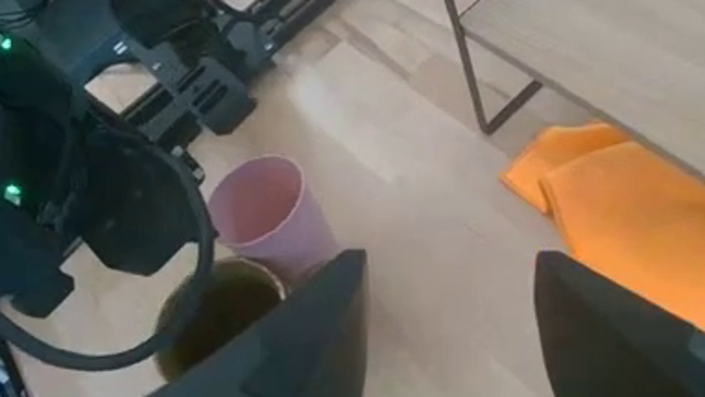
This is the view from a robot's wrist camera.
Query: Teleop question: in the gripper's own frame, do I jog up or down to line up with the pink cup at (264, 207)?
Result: down
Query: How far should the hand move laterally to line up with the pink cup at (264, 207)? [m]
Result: left 0.131
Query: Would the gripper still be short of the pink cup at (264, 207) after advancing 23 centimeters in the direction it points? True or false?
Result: True.
